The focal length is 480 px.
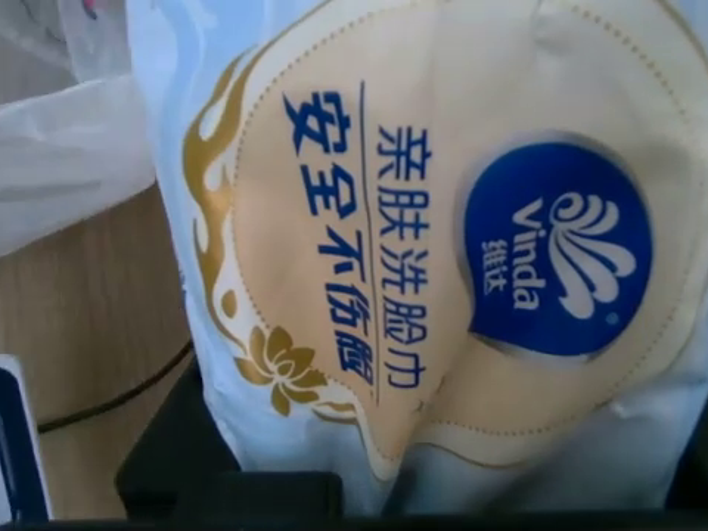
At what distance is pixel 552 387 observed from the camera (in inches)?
2.46

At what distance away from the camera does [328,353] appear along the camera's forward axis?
6.6 cm

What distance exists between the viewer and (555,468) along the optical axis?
0.069 meters

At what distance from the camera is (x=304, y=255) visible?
6.1 centimetres

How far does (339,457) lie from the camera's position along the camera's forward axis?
7.2cm

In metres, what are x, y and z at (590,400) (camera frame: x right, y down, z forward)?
(0.032, 0.018, 0.063)

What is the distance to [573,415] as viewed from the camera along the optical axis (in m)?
0.064

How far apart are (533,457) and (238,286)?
4.8 cm

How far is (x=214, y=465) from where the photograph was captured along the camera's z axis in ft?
0.239

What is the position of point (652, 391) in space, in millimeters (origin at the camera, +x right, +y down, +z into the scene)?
(41, 17, 63)

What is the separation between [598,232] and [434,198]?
0.064 ft

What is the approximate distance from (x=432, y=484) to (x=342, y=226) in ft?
0.139

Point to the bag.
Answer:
(21, 162)

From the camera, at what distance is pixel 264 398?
0.230 feet

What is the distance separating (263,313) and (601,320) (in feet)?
0.143
